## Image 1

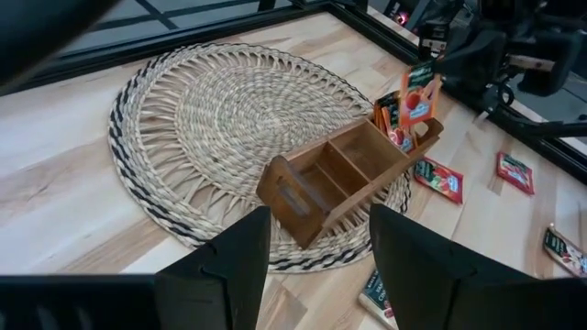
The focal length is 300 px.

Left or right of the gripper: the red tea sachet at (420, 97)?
Right.
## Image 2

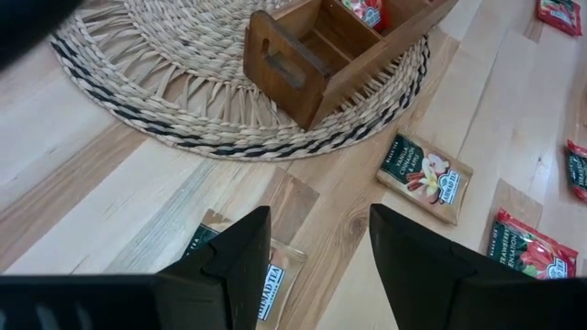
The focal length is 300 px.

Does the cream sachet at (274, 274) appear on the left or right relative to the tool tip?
Left.
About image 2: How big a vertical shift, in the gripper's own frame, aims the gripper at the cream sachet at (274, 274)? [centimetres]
Down: 7.8 cm.
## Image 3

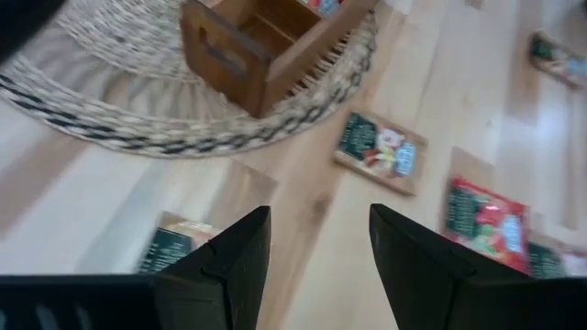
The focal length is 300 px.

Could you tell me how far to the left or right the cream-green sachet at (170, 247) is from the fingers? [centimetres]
Left: 9.1 cm.
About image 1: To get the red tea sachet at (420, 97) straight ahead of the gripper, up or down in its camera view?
Up.
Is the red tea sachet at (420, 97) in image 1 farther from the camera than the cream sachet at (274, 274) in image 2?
Yes.
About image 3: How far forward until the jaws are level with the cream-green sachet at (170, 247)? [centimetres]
About 6.4 cm.
